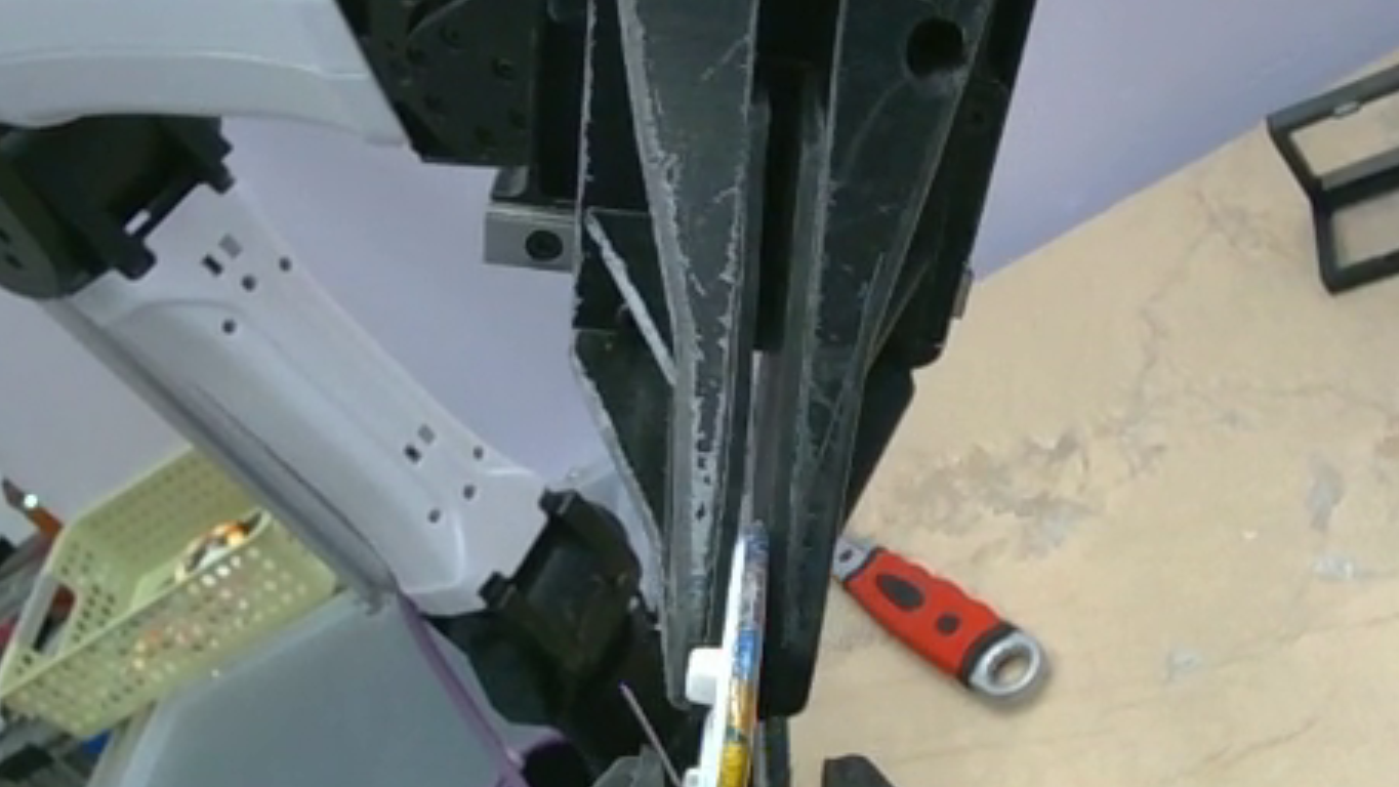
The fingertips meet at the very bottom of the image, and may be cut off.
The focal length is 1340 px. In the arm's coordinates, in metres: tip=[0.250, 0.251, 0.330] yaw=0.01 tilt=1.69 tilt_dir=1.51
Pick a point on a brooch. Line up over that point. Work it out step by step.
Brooch: pixel (733, 717)
Spot straight below the gripper: (744, 754)
Error right in the image ≈ 0.007 m
Error up in the image ≈ -0.009 m (measured in the arm's xy plane; from this camera angle, the point appears above the landing spot)
Image right, in the arm's axes = (cos(yaw), sin(yaw)) = (cos(0.01), sin(0.01)) = (1.000, 0.010)
Image up, in the arm's axes = (-sin(yaw), cos(yaw)) = (-0.010, 1.000)
Move = error right × image right + error up × image up = 0.007 × (1.000, 0.010) + (-0.009) × (-0.010, 1.000) = (0.007, -0.009) m
Target = tip + move = (0.250, 0.251) + (0.007, -0.009) = (0.257, 0.242) m
Distance to move = √(0.007² + (-0.009)²) = 0.011 m
Lined up to begin with (within 0.02 m)? 0.011 < 0.02, so yes
